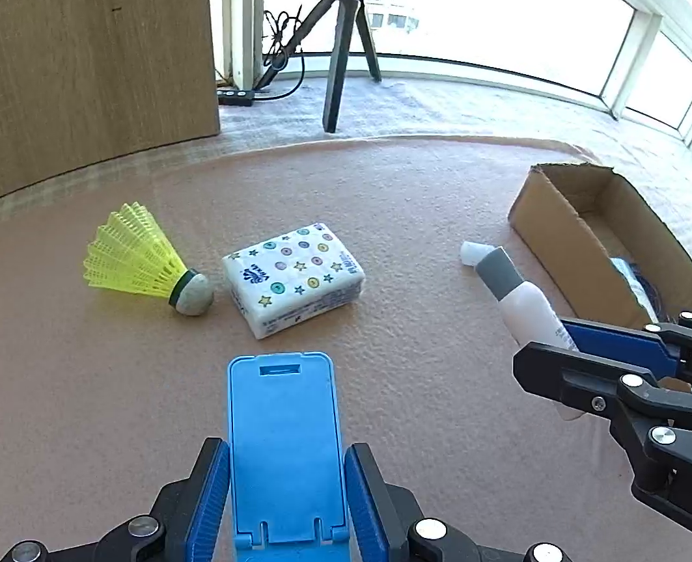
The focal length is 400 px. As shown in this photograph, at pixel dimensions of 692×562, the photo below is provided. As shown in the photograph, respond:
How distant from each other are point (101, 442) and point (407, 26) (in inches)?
25.97

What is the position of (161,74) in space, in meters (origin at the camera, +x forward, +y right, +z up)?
(0.312, -0.161, 0.202)

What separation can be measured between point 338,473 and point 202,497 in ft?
0.150

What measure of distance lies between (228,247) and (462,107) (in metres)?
0.427

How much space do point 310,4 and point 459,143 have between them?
24.3 centimetres

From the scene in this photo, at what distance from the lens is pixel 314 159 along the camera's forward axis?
0.365 metres

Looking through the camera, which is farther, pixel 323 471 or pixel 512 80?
pixel 512 80

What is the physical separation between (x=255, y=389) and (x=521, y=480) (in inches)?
7.08

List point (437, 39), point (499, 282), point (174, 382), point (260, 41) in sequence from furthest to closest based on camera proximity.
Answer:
point (437, 39) > point (260, 41) > point (174, 382) > point (499, 282)

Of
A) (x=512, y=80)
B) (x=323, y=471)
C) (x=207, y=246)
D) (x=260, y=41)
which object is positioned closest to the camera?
(x=323, y=471)

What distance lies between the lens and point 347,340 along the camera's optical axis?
24.5 centimetres

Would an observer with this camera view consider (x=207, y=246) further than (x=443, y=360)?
Yes

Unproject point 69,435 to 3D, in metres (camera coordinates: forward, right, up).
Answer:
(0.173, -0.154, -0.082)

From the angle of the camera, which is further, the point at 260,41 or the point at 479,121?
the point at 479,121

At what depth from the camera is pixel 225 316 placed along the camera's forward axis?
241 mm

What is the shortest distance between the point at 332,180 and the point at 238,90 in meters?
0.199

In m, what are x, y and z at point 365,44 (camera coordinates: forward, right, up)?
(0.459, 0.036, 0.310)

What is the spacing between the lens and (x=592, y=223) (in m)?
0.390

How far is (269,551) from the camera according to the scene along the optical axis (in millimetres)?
95

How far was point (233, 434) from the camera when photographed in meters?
0.112

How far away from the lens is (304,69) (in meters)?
0.497

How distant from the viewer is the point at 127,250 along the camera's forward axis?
0.690 ft

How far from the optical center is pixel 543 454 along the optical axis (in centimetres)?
21.7
